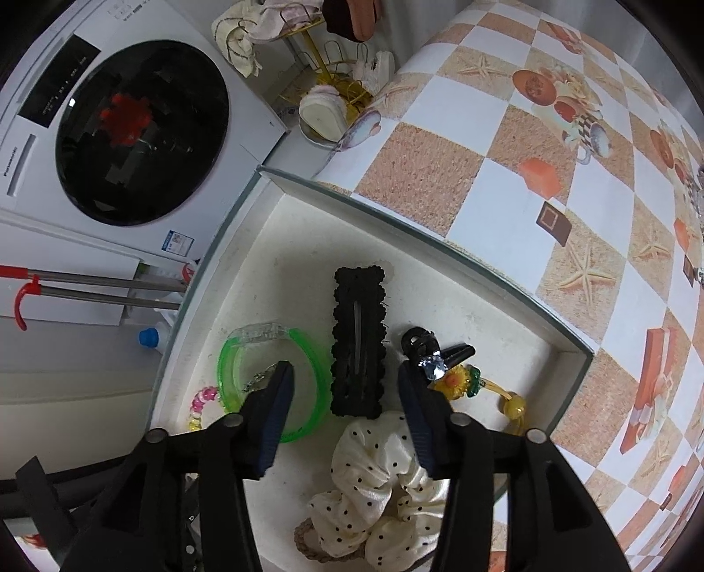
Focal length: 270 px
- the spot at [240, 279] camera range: 18 centimeters
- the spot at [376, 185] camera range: 16 centimeters
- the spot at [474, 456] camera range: 6 centimeters
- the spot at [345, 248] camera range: 16 centimeters
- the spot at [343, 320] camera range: 15 centimeters
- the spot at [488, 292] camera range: 12 centimeters
